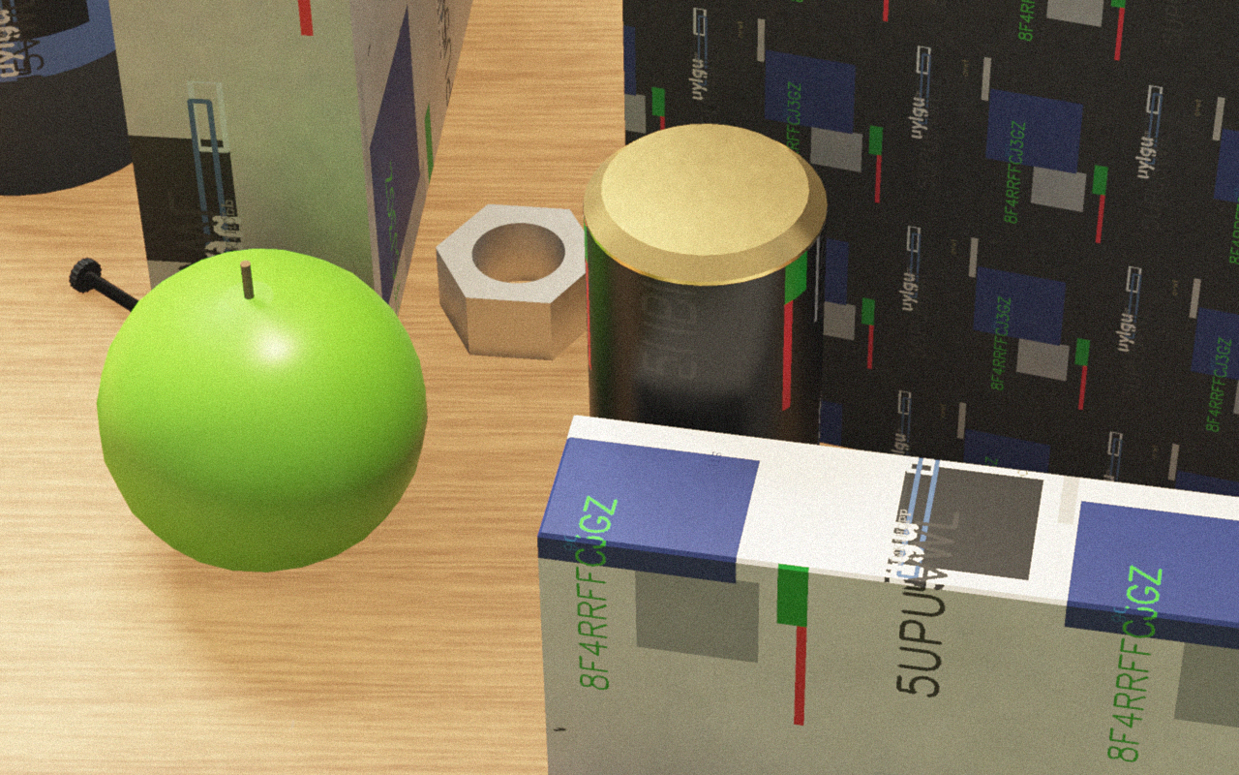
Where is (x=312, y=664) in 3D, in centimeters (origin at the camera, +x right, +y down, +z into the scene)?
(-7.4, 6.7, 80.8)

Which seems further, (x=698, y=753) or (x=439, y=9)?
(x=439, y=9)

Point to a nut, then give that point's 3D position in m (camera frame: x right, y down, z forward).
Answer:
(503, 260), at (-0.031, -0.034, 0.905)

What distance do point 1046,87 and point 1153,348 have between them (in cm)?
7.8

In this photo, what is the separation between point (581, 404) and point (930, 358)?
0.10 meters

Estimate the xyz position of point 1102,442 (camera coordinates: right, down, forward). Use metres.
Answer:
(0.119, 0.014, 0.831)

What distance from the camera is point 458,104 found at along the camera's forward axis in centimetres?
96.9

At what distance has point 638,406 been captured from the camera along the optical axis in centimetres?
74.0

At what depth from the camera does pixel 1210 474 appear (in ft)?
2.71

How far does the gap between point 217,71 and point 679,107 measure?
0.11 metres

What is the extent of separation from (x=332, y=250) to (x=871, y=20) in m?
0.16

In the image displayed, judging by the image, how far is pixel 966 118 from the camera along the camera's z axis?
77.8cm

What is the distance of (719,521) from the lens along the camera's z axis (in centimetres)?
71.3

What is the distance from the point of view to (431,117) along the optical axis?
36.88 inches

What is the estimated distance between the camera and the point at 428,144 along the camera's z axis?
934 mm

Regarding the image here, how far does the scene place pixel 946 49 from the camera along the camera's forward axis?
76.6 cm

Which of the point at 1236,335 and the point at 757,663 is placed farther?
the point at 1236,335

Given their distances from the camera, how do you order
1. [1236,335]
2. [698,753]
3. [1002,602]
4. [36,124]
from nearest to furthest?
[1002,602] < [698,753] < [1236,335] < [36,124]
